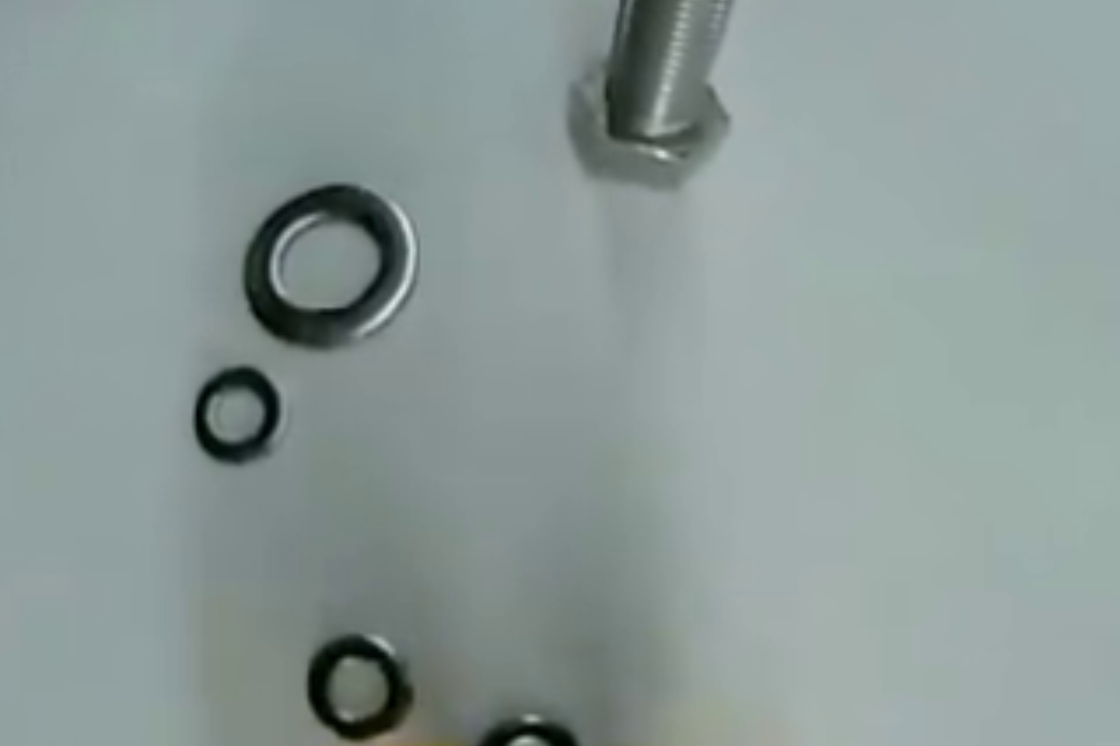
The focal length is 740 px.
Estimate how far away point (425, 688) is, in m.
0.12
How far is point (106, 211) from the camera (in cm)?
14.8
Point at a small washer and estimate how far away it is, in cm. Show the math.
Pixel: (236, 415)
Edges: (238, 365), (238, 464)
Span in pixels = 464 − 365 = 99 px
Actual span ≈ 1.9 cm
Distance = focal length × actual span ÷ span in pixels = 740 × 1.9 ÷ 99 = 14.2 cm
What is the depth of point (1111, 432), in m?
0.13
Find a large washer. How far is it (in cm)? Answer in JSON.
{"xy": [330, 264], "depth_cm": 14.3}
